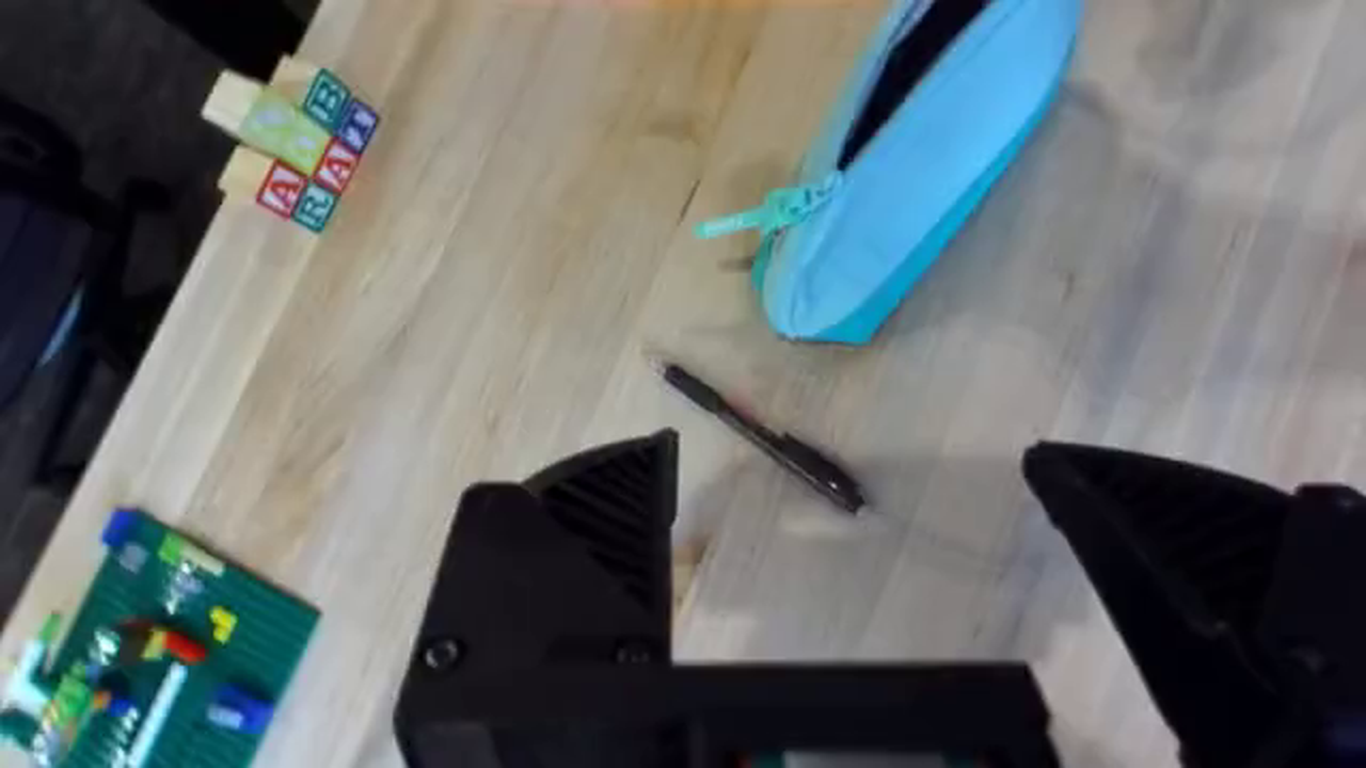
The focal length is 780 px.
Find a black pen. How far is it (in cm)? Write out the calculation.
Pixel: (763, 436)
Edge pixels: (666, 360), (865, 505)
Apparent span = √((865 − 666)² + (505 − 360)²) = 246 px
Physical span ≈ 13.1 cm
Distance = focal length × physical span ÷ apparent span = 780 × 13.1 ÷ 246 = 41.5 cm
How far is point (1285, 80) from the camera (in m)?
0.397
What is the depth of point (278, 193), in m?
0.471
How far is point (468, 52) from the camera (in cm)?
51.2
